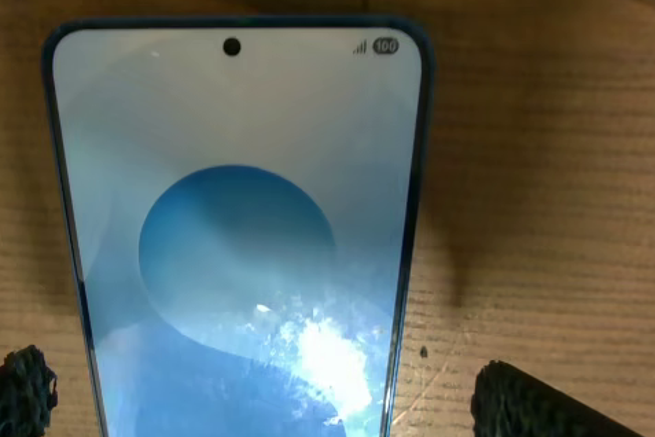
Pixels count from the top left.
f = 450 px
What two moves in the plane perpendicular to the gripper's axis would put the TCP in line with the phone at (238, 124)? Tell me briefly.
Move 0.1 inches left and 2.0 inches up.
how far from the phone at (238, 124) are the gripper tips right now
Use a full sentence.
The distance from the fingertips to the phone at (238, 124) is 2.2 inches.
